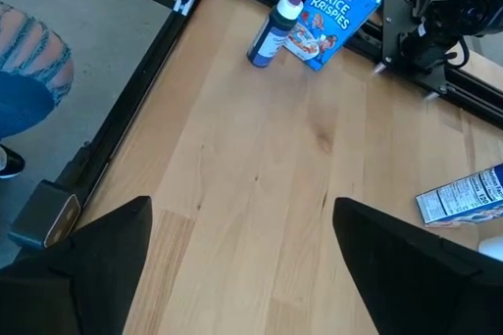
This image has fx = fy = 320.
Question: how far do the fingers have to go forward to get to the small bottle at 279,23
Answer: Roughly 30.9 centimetres ahead of the tips.

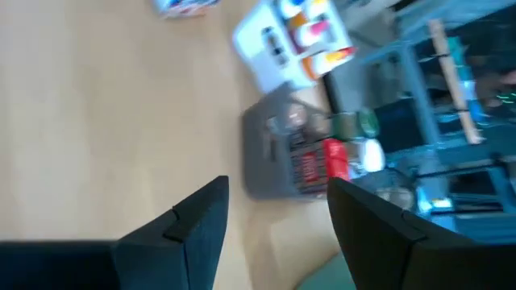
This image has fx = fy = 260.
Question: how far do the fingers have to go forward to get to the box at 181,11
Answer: Roughly 25.3 centimetres ahead of the tips.

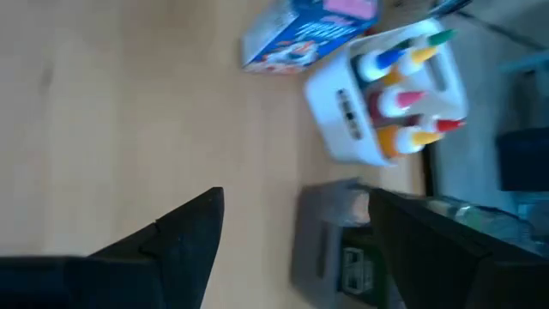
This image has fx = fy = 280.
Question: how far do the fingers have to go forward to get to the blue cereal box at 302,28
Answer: Roughly 16.4 centimetres ahead of the tips.

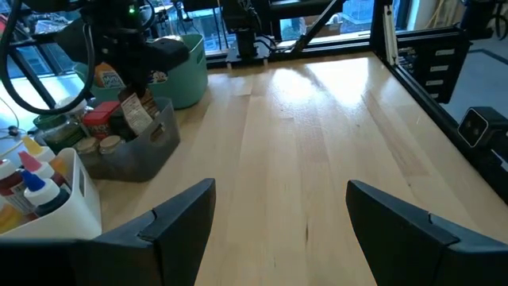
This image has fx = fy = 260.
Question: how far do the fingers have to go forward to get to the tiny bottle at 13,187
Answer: Roughly 19.4 centimetres ahead of the tips.

